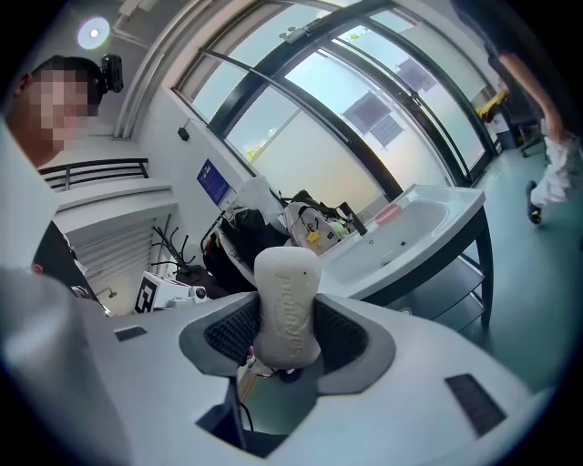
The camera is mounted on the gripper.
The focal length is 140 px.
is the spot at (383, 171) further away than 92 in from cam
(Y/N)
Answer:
N
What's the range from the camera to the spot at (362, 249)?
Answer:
22.7 in
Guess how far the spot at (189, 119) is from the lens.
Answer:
47.8 in
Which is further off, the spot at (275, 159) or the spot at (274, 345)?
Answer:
the spot at (275, 159)
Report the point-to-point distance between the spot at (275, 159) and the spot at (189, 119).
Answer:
49.7 in
